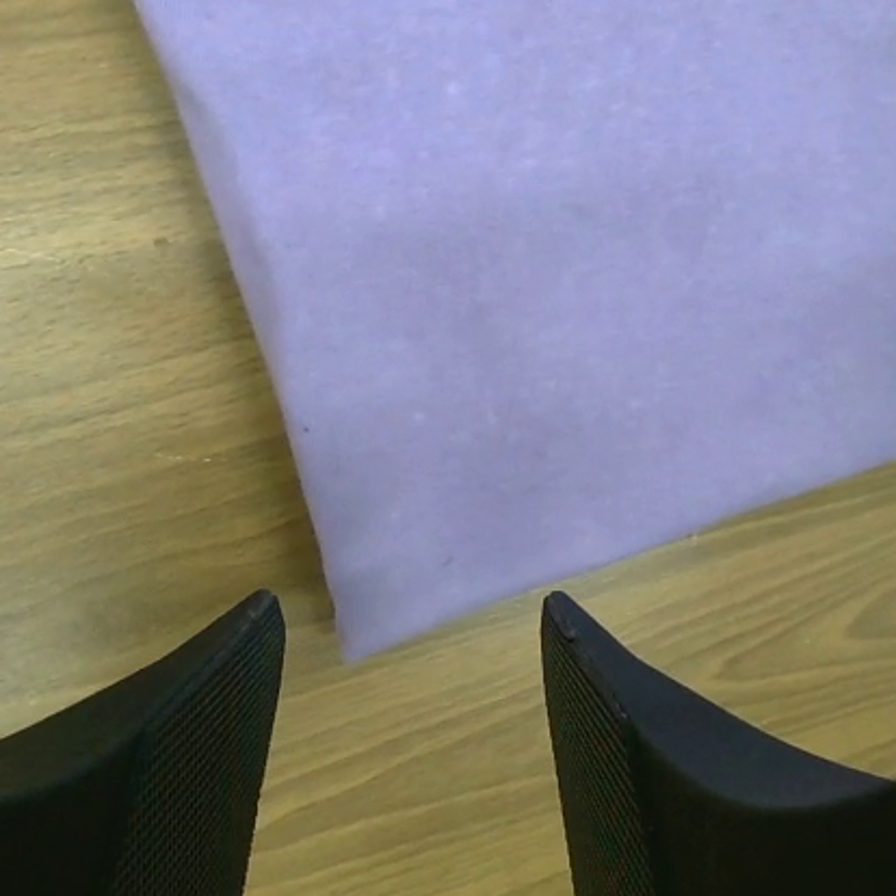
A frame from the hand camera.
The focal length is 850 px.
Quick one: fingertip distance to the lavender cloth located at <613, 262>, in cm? It's 10.4 cm.
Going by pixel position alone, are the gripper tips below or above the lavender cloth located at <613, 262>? In the shot, the gripper tips are below the lavender cloth located at <613, 262>.
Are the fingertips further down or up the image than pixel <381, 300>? In the image, the fingertips appear further down.
